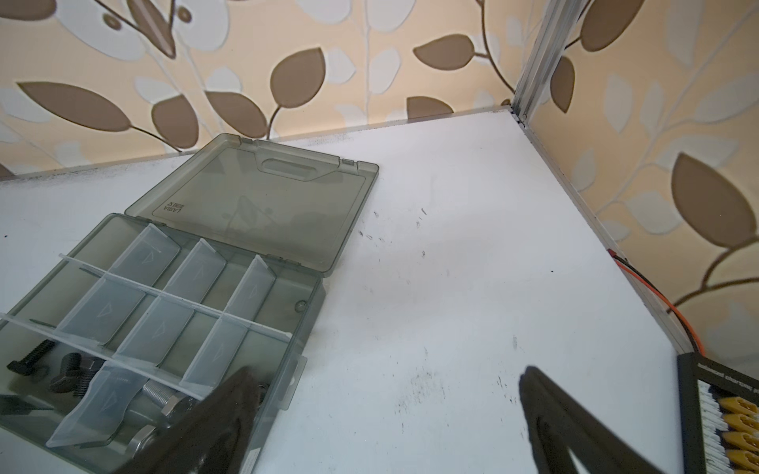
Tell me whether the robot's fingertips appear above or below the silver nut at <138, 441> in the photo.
Above.
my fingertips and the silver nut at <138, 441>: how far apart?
288 mm.
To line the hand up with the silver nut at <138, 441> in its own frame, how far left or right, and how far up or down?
Left: 219 mm, down: 173 mm.
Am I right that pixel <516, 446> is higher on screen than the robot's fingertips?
No.
